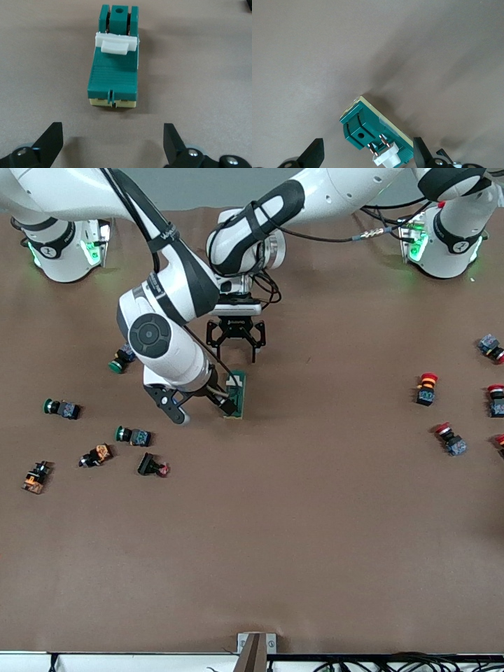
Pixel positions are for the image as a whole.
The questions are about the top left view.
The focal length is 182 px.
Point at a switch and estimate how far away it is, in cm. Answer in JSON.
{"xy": [114, 68], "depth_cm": 16.7}
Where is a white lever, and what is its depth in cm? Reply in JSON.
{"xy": [115, 42], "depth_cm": 16.1}
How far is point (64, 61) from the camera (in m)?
0.21
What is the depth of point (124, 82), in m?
0.16
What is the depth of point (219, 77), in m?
0.20
